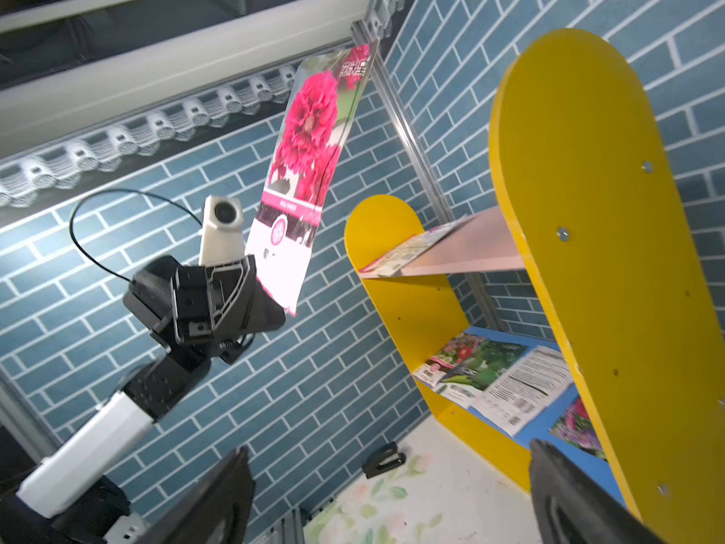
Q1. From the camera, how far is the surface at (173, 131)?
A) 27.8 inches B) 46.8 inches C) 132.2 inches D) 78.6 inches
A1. A

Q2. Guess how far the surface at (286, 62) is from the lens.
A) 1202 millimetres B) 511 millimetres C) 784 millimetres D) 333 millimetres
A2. C

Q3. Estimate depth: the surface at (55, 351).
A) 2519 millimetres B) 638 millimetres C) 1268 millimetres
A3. B

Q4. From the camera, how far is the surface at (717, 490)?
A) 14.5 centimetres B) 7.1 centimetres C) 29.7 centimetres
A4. C

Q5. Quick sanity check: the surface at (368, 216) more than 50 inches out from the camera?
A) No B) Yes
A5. A

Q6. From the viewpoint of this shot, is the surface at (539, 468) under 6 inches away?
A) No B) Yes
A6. B

